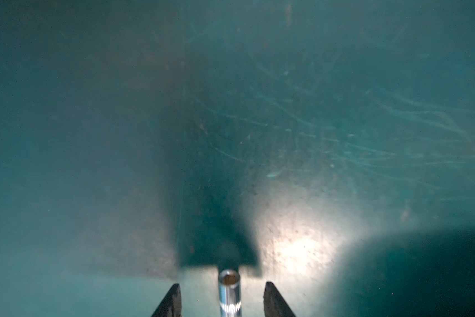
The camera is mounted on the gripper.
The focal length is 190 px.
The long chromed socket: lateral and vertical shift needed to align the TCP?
0.1 inches to the right; 0.4 inches down
